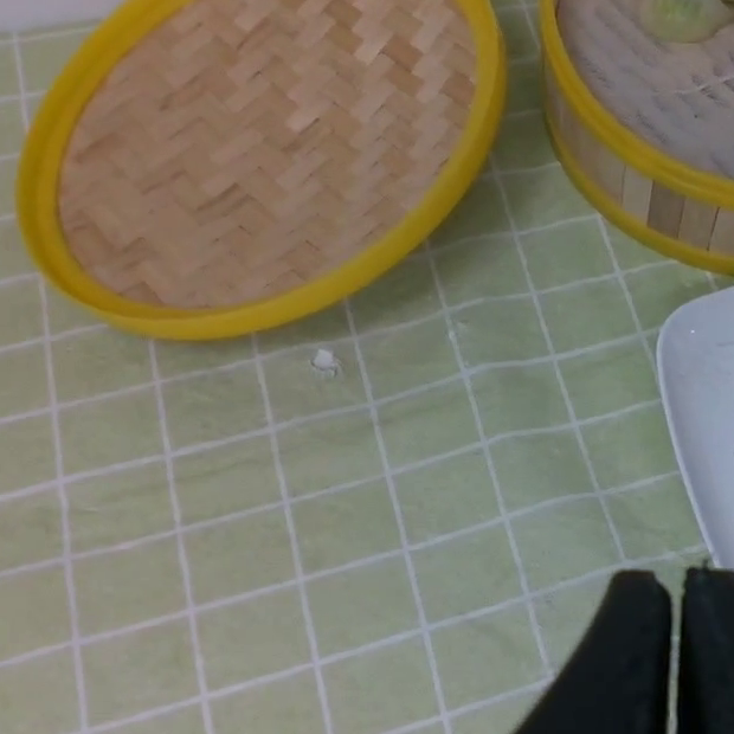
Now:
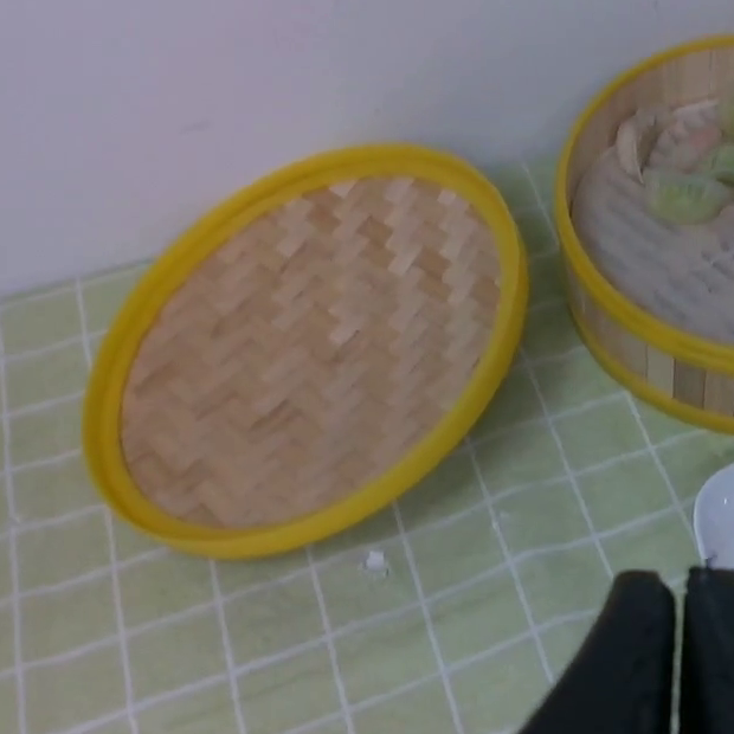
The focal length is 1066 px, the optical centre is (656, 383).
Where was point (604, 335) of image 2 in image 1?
[581, 150]
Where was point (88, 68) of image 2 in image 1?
out of view
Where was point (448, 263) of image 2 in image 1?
[419, 54]
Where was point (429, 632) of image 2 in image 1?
[376, 434]
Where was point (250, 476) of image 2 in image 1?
[196, 258]
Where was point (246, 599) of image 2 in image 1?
[187, 384]
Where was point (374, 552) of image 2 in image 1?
[323, 350]
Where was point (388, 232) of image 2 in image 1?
[357, 15]
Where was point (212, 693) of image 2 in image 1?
[147, 474]
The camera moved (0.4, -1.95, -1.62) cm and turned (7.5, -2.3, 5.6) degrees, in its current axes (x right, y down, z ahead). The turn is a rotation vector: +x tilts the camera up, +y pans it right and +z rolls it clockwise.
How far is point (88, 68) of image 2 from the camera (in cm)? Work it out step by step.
In image 1: out of view, so can't triangulate
Estimated depth ~ 57.2 cm
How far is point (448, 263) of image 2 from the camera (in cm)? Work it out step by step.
In image 1: (419, 54)
Lens distortion: small
With the camera's turn undone = (419, 54) rotated by (-7.5, 2.3, -5.6) degrees = (447, 225)
Disparity in y = 225 - 263 = -38 px
Pixels from centre = 225 - 383 = -158 px
Depth = (focal length * move down - pixels from centre * move ahead) / disparity = (1066 * (-1.95) - (-158) * (-1.62)) / (-38) = (-2078.7 - 255.96) / (-38) = -2334.66 / (-38) = 61.4 cm
